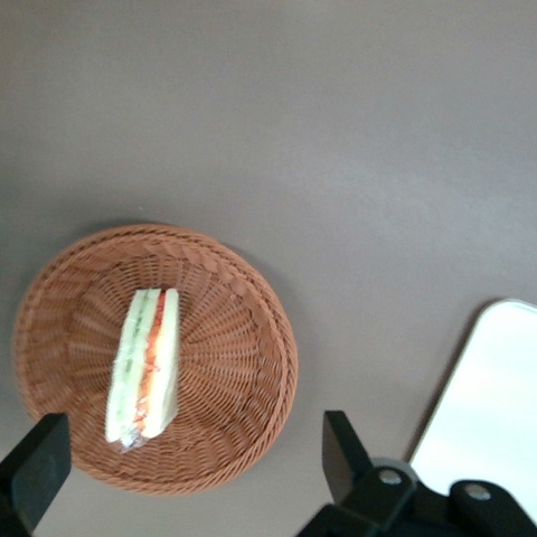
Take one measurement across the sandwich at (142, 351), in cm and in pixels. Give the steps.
Actual size: about 14.9 cm
Edges: (140, 445), (144, 290)
Size in pixels = sqrt((144 - 140)^2 + (445 - 290)^2) = 155 px
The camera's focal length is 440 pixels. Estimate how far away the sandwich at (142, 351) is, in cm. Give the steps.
Depth = focal length * actual size / size in pixels = 440 * 14.9 / 155 = 42.3 cm
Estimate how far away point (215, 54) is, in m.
0.430
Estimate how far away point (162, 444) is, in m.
0.494
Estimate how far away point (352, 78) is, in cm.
42.8
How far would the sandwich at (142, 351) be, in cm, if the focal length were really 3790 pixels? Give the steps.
Depth = focal length * actual size / size in pixels = 3790 * 14.9 / 155 = 364.3 cm
